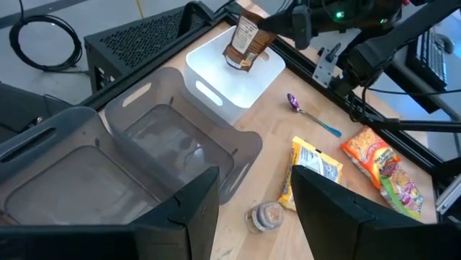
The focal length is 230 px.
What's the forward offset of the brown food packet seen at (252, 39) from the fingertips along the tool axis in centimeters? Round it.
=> 37
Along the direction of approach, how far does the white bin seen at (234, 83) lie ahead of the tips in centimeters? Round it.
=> 41
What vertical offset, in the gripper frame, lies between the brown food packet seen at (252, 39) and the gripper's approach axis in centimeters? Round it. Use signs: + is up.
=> +7
